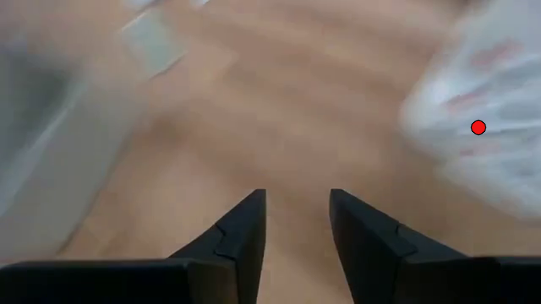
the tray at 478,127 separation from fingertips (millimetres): 199
